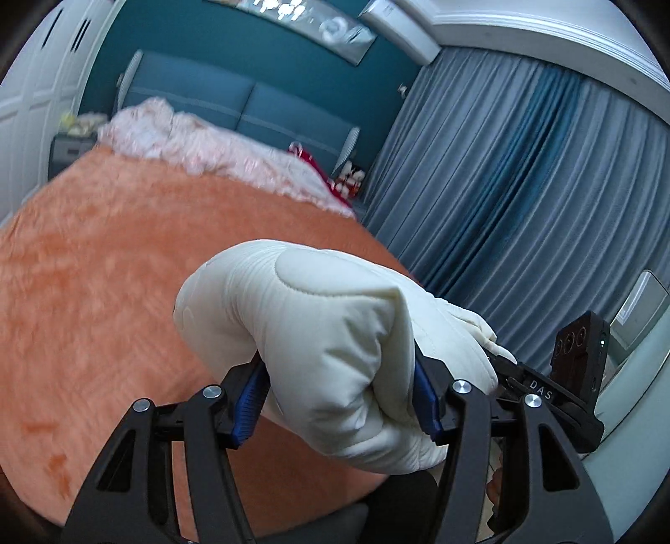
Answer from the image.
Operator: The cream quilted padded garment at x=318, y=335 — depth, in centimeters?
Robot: about 8.3 centimeters
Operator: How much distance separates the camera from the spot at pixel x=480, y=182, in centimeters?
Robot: about 148.6 centimeters
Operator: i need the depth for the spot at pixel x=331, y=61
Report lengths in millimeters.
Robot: about 1610 millimeters
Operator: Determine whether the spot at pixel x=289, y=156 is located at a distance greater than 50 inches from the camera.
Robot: yes
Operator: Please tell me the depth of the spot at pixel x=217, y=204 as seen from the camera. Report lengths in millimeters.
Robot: about 949 millimeters
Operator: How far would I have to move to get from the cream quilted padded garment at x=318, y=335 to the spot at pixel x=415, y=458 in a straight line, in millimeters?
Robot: about 88 millimeters
